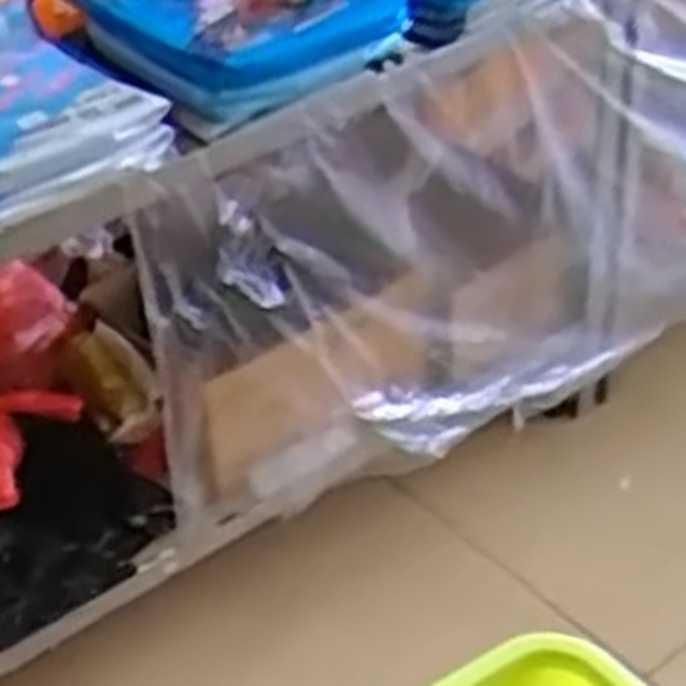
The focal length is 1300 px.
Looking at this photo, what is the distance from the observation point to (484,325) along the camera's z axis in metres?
1.989

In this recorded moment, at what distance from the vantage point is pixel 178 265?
63.39 inches

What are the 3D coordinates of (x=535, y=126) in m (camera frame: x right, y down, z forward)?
(0.305, -0.342, 2.096)

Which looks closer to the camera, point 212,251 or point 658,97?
point 212,251

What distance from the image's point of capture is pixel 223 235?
5.234 feet

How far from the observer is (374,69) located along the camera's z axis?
163.0cm

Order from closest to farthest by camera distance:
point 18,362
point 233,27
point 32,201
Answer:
point 32,201
point 233,27
point 18,362

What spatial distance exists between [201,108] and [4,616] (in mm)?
710

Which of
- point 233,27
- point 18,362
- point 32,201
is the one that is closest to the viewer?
point 32,201

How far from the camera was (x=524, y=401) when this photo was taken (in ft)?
6.846

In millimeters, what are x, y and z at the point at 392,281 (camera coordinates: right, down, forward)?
(71, -88, 1890)

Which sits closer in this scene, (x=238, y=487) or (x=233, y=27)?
(x=233, y=27)

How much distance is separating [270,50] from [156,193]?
0.752 ft

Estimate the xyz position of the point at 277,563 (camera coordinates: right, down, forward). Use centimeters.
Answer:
(-11.1, 37.5, 218.4)

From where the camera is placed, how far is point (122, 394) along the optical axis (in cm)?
185.0

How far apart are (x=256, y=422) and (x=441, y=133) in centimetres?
48.2

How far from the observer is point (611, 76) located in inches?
81.04

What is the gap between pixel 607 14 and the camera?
194.6cm

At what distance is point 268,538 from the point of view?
2207mm

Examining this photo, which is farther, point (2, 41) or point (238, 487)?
point (238, 487)

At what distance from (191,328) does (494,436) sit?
1010mm

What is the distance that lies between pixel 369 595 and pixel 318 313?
1.957ft

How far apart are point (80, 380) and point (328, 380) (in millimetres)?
352
